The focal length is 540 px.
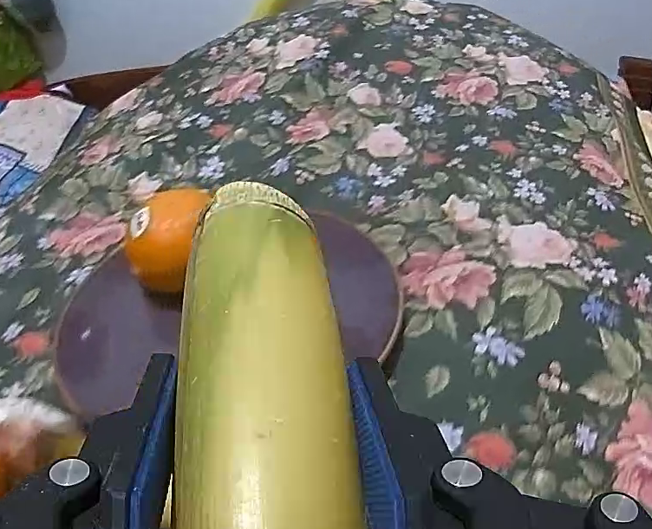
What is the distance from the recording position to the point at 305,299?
4.41 inches

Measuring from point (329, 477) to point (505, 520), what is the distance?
0.104 ft

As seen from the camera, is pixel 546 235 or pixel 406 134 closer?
pixel 546 235

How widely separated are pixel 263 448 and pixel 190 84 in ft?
1.93

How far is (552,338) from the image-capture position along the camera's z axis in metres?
0.28

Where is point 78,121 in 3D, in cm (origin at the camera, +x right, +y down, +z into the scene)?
(-47.0, -27.5, 92.6)

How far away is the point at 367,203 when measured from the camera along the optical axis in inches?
15.62

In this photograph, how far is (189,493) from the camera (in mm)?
85

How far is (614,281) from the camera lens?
29.4 cm

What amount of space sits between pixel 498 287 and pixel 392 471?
23.3 cm

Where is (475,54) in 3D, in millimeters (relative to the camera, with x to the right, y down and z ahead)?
(169, -226, 542)

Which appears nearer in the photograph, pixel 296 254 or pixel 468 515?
pixel 468 515

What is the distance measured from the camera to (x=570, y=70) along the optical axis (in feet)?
1.70

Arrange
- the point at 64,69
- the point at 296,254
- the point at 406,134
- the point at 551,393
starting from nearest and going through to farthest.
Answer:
the point at 296,254, the point at 551,393, the point at 406,134, the point at 64,69

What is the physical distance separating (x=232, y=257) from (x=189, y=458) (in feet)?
0.15

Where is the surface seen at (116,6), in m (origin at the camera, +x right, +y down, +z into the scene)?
(-0.629, -0.800, 1.429)

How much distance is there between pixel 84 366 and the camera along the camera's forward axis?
265 millimetres

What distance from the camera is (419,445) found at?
0.295 feet

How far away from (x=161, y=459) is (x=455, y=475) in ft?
0.16

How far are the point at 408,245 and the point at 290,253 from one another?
8.92 inches

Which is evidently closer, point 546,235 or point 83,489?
point 83,489

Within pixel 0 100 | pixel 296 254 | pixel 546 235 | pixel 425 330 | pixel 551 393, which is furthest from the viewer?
pixel 0 100

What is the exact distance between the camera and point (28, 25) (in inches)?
55.73
